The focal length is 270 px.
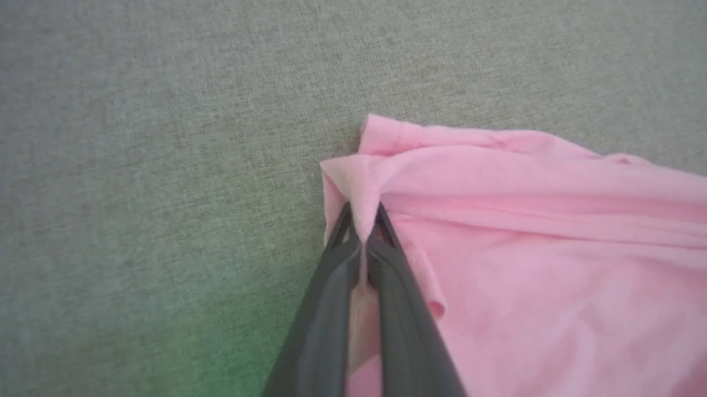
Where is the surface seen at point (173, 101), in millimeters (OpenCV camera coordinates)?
(-67, -33, 101)

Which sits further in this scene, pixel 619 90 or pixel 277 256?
pixel 619 90

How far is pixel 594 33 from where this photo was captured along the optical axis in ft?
0.439

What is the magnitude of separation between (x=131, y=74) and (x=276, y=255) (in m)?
0.089

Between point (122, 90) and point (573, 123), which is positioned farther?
point (573, 123)

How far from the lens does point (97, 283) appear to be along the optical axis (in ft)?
0.281

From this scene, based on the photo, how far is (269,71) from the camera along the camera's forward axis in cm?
10.7

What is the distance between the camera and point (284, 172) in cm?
10.0

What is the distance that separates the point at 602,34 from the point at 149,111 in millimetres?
215

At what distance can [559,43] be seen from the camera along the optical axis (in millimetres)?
129

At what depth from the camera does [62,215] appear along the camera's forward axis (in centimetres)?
9.1

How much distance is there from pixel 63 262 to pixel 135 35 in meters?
0.089

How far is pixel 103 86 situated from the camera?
9.9 centimetres

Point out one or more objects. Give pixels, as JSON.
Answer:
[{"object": "garment", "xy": [497, 220]}]

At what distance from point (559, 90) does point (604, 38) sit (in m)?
0.048

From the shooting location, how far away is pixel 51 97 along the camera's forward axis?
9.6cm

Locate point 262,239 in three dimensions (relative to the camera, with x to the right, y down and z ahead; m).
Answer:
(-0.031, 0.018, 0.095)
